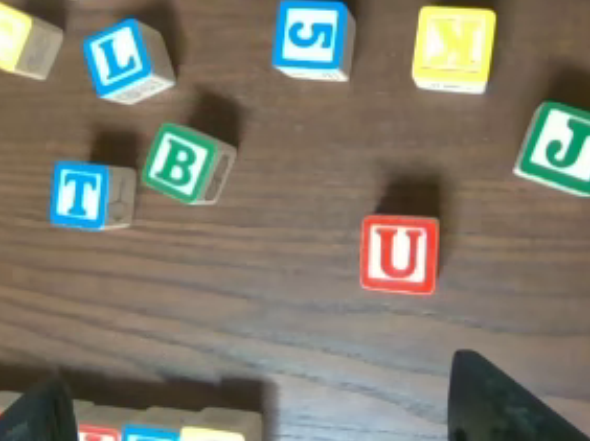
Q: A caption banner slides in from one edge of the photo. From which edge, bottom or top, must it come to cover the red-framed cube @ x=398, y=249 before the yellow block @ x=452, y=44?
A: bottom
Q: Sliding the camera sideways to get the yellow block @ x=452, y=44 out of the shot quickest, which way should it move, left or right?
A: left
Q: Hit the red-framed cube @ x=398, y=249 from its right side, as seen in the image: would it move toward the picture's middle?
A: yes
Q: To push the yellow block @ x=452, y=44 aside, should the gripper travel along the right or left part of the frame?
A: right
